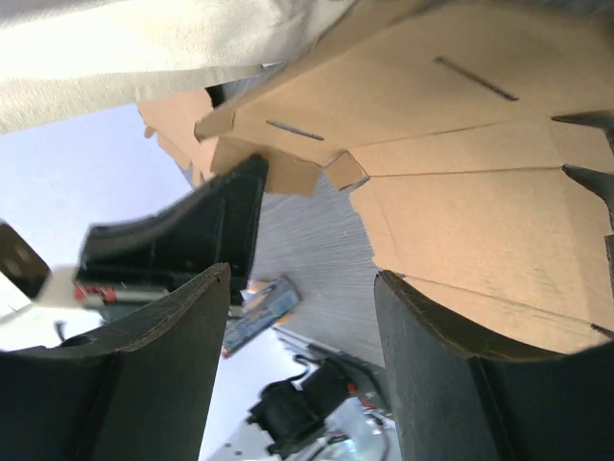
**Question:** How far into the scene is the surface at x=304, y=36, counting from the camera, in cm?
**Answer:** ~19.8 cm.

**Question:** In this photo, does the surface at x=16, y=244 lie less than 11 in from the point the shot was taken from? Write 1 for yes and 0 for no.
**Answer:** 1

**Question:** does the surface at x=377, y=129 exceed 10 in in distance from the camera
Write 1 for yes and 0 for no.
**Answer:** 0

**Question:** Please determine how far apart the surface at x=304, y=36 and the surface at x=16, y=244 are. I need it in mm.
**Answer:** ~202 mm.

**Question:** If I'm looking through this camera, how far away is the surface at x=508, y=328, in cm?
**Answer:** ~22.8 cm.

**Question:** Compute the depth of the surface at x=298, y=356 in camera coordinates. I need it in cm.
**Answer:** ~65.6 cm.

